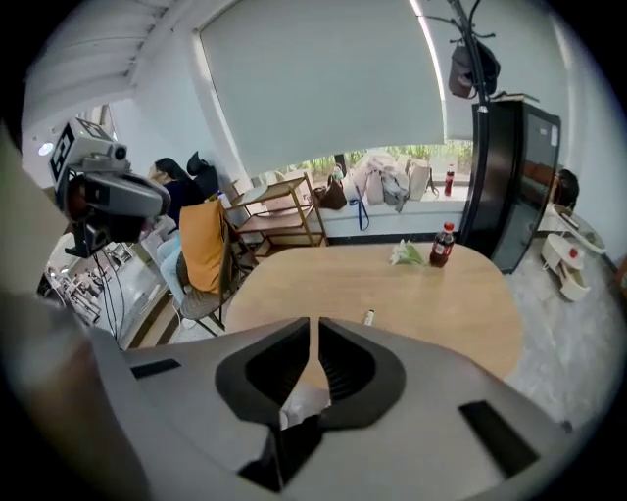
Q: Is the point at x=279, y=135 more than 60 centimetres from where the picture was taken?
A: yes
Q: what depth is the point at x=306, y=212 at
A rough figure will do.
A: The point at x=306, y=212 sits about 102 centimetres away.
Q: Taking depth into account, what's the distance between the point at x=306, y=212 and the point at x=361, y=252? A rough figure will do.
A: ~58 centimetres
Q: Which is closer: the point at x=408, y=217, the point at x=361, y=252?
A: the point at x=361, y=252
